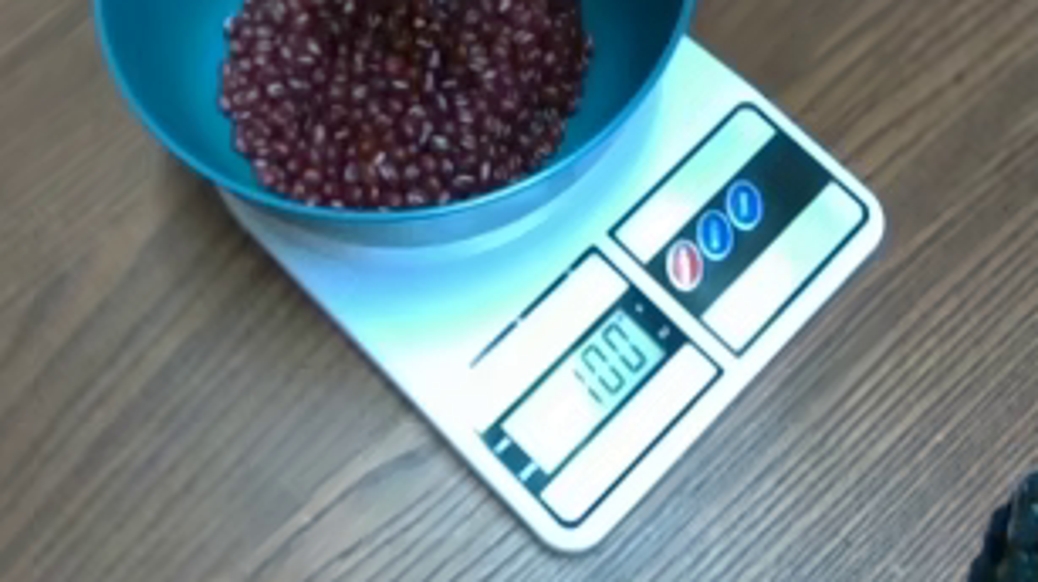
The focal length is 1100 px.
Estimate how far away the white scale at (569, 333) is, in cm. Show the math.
True size ≈ 14.9 cm
Edge pixels: (397, 385), (718, 64)
Size in pixels = √((718 − 397)² + (385 − 64)²) = 454 px
Distance = focal length × true size / size in pixels = 1100 × 14.9 / 454 = 36.1 cm
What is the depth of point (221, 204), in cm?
38.4
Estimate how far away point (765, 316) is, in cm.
33.9
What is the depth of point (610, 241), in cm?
34.6
